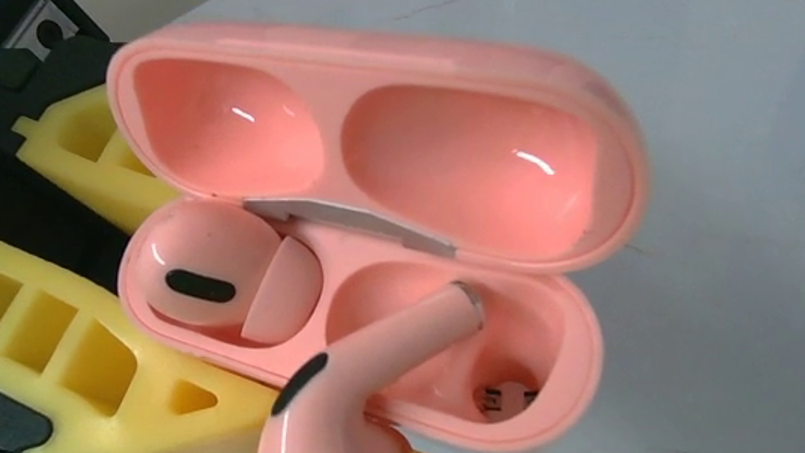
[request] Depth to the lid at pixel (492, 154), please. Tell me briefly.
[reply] That's 5.7 cm.
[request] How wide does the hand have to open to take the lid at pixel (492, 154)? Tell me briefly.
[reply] 2.1 cm
